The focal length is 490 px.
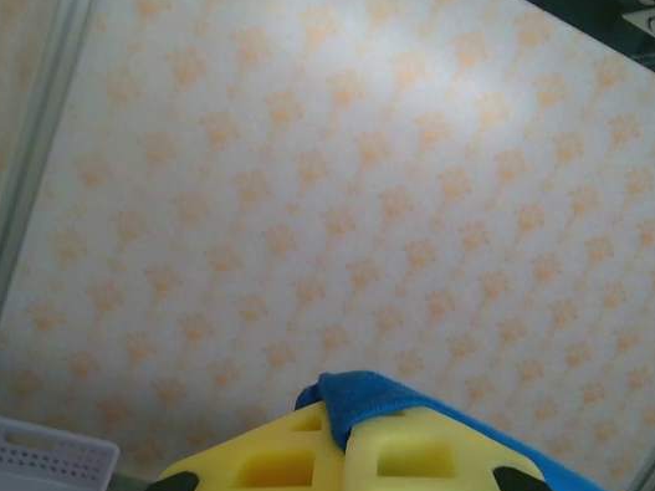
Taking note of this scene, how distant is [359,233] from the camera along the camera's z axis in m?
0.763

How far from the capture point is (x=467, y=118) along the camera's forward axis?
72.4 cm

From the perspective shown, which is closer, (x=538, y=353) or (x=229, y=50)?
(x=229, y=50)

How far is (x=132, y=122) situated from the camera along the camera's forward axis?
0.682 m

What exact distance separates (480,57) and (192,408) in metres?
0.718

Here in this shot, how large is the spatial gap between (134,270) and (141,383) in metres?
0.195

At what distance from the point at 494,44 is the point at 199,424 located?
0.764m

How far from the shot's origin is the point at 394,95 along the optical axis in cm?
70.4

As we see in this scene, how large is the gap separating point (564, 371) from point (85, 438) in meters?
0.808

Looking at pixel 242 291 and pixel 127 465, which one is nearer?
pixel 242 291

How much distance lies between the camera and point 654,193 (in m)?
0.786

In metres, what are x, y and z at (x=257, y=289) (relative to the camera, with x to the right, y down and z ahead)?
(-0.109, 0.068, 0.775)

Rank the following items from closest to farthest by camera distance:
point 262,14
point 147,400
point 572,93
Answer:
point 262,14 < point 572,93 < point 147,400

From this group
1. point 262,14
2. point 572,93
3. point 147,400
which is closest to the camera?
point 262,14

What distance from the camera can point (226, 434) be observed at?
847 mm

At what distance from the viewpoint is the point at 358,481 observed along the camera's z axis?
0.062 metres

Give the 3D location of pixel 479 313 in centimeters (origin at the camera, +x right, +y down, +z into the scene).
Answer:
(25.8, 11.6, 82.5)

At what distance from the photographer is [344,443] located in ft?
0.236

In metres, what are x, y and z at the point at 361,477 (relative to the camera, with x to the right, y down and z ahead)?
(0.004, 0.030, 0.063)

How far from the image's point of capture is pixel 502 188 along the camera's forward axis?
762mm

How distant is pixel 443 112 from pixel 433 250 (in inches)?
8.50

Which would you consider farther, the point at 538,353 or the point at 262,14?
the point at 538,353

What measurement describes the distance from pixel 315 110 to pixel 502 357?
0.533 metres
